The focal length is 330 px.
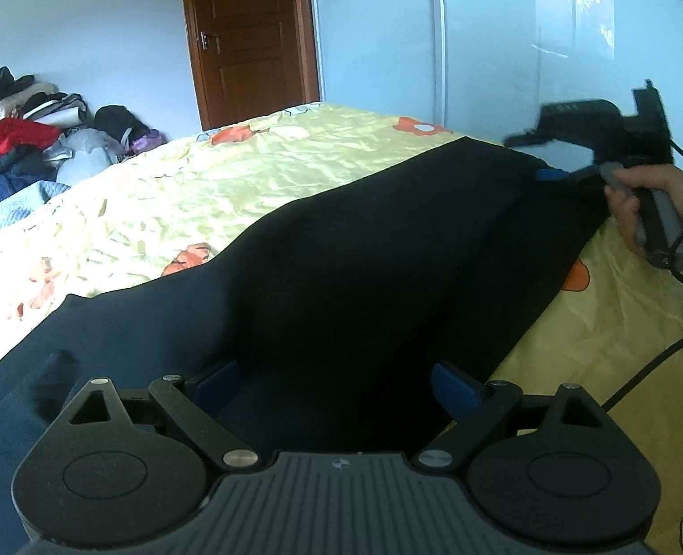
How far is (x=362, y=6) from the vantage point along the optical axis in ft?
2.793

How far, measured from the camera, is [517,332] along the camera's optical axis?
160mm

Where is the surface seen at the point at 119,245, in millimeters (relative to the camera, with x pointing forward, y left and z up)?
(275, 221, 33)

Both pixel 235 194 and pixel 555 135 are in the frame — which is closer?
pixel 555 135

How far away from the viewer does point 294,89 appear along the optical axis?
2199 millimetres

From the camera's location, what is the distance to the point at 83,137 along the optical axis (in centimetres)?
132.0

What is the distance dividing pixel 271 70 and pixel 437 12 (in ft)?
5.812

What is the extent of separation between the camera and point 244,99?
204.9cm

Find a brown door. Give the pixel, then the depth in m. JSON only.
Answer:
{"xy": [250, 52], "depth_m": 1.867}

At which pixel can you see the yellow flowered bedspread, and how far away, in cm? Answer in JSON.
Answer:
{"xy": [209, 185], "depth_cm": 35.7}

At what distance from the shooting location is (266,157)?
1.337ft

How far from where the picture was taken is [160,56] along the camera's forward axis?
160.1 centimetres

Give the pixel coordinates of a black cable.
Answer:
[646, 368]

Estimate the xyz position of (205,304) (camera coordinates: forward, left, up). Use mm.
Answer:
(165, 72, -14)

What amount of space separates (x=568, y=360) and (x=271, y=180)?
323 mm

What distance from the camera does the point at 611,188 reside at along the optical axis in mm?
196

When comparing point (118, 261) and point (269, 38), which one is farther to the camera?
point (269, 38)

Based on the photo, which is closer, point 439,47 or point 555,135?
point 555,135

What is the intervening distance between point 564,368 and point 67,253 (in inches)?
17.89

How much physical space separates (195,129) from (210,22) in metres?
0.803

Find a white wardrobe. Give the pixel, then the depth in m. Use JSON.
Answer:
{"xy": [499, 52], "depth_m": 0.568}
